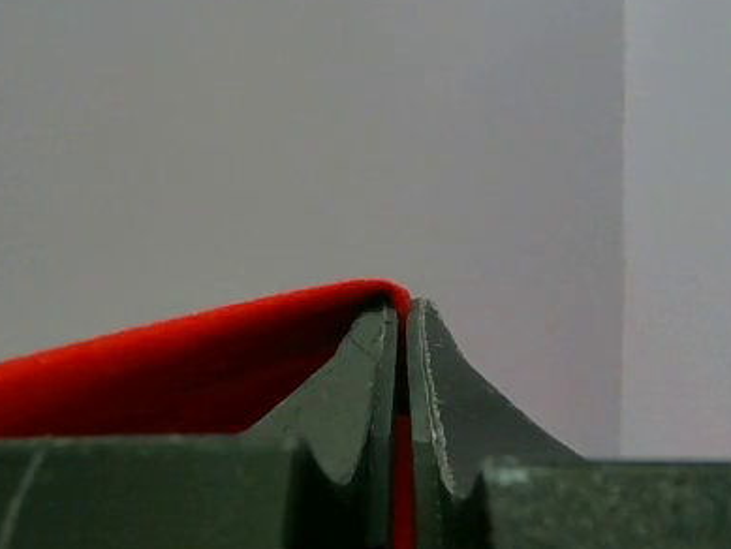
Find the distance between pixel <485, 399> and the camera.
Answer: 92 mm
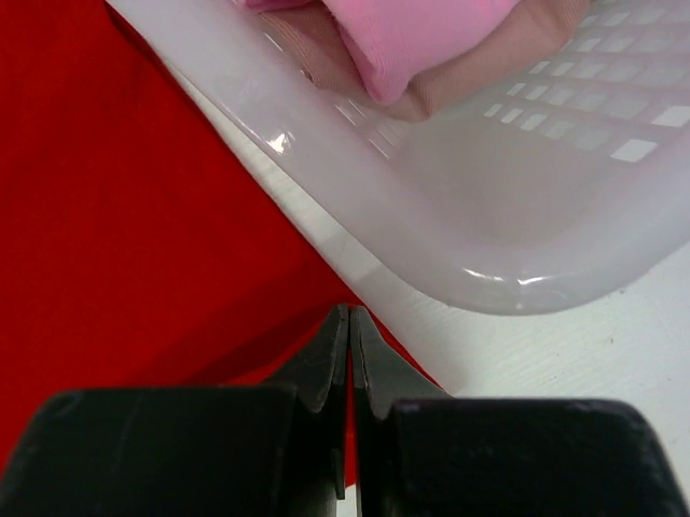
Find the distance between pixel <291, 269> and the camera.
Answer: 194 mm
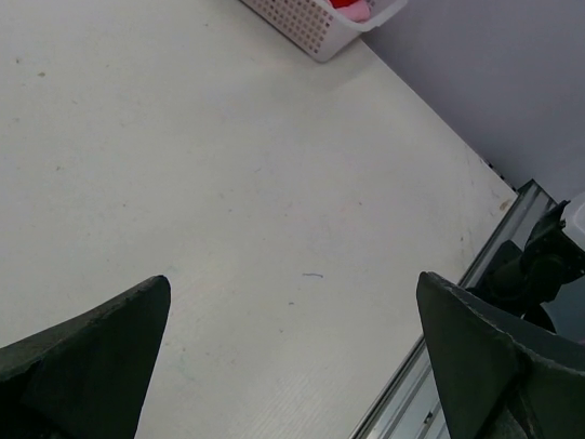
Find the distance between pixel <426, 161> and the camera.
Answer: 657 mm
